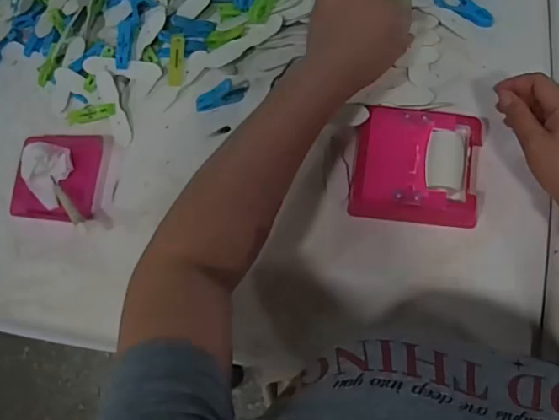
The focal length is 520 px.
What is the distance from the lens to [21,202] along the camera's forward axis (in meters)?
0.54

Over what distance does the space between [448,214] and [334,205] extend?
10.5cm

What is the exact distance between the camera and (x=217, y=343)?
0.34 meters

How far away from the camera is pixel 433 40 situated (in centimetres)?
48.7

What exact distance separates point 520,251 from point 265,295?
0.771 feet

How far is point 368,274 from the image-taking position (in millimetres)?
451

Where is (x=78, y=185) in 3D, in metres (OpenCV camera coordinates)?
(-0.215, -0.030, 0.525)

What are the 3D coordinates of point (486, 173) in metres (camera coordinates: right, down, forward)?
(0.189, -0.037, 0.452)

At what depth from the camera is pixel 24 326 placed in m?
0.52

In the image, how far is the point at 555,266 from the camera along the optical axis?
0.42 m

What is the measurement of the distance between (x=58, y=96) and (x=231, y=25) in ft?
0.69

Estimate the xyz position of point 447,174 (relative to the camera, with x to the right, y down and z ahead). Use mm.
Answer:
(143, -32, 428)

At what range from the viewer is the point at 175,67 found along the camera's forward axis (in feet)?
1.66

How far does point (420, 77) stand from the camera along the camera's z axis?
482mm

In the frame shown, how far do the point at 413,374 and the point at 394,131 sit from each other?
23.1 cm

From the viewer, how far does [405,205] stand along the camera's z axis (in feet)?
1.40
